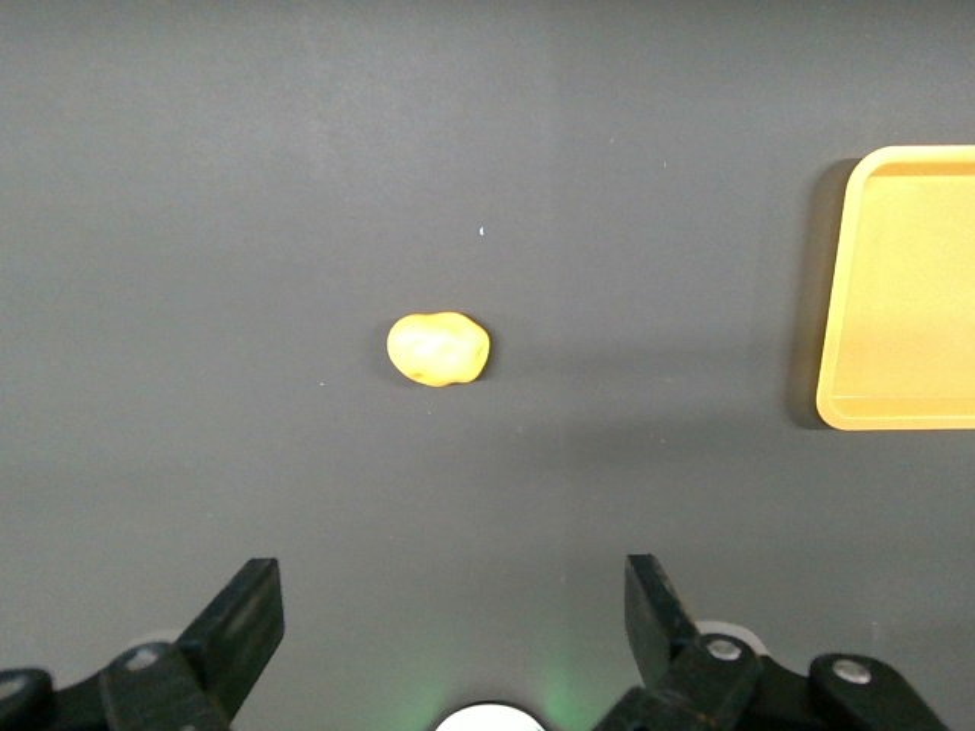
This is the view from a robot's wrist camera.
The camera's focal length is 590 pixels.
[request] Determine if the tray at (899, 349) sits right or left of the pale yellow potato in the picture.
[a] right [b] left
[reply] [a] right
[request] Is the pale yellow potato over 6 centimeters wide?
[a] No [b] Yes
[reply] [b] Yes
